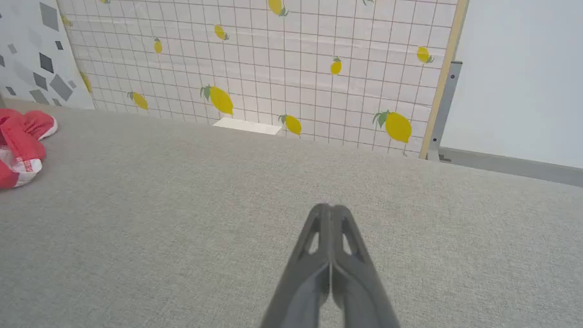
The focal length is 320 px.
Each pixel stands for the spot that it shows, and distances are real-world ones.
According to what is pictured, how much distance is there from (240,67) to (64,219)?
76.6cm

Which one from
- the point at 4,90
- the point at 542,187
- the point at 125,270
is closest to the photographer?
the point at 125,270

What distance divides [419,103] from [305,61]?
0.343m

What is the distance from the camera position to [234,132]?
0.528 m

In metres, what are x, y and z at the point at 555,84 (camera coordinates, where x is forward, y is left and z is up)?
(0.846, -0.753, 0.229)

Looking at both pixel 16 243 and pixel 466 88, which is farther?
pixel 466 88

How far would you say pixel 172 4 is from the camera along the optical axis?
988mm

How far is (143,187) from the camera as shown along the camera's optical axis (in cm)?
38.0

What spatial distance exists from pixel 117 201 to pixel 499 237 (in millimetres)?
403

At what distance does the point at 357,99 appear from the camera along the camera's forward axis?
92.6 cm

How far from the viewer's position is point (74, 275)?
0.909 ft

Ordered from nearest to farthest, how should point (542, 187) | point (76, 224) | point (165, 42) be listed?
point (76, 224), point (542, 187), point (165, 42)

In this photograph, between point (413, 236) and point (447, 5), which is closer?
point (413, 236)

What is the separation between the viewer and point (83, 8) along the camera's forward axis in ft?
3.599

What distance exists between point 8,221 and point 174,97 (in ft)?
2.870

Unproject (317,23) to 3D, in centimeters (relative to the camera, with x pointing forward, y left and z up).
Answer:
(87.1, -7.2, 37.6)

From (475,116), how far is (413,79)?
291 millimetres

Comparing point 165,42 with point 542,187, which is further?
point 165,42

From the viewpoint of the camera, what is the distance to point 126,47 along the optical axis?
111.9 centimetres

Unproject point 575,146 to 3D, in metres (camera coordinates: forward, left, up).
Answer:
(0.901, -0.878, 0.057)

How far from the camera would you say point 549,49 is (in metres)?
0.813

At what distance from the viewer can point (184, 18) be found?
996 mm

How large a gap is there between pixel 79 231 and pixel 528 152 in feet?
3.825
